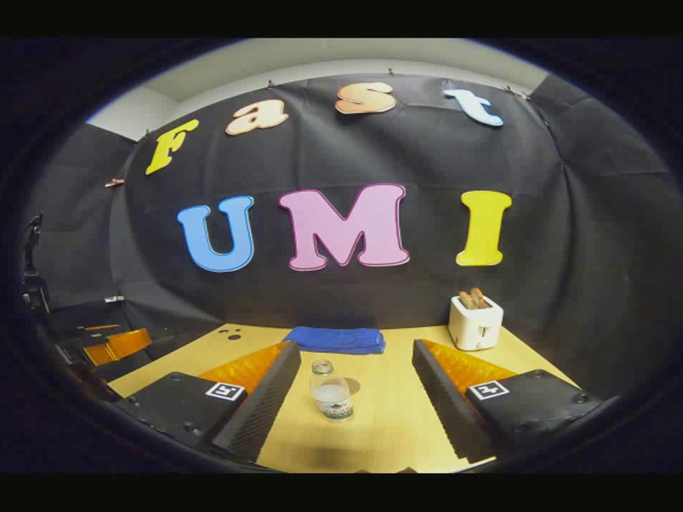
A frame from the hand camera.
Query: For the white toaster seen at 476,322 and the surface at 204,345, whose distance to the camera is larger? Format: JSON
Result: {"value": "surface at 204,345"}
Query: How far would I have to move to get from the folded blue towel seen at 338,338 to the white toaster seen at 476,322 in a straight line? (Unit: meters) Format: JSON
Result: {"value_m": 0.445}
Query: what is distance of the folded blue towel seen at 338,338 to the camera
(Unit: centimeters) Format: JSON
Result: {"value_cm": 67.6}
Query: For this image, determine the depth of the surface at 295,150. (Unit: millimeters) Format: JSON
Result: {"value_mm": 550}
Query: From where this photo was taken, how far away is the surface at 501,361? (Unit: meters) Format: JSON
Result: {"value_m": 0.387}
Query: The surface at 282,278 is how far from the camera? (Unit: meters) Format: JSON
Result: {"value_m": 0.690}
